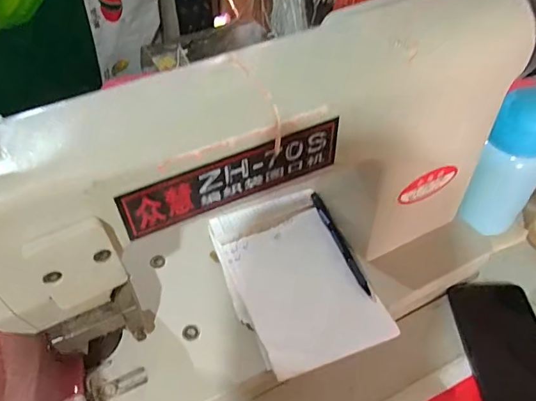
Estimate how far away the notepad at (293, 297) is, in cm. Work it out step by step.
Opposite edges: (246, 207), (337, 360)
Physical size ≈ 19.2 cm
Apparent size = √((337 - 246)² + (360 - 207)²) = 178 px
Focal length ≈ 440 px
Distance from the camera = focal length × physical size / apparent size = 440 × 19.2 / 178 = 47.5 cm
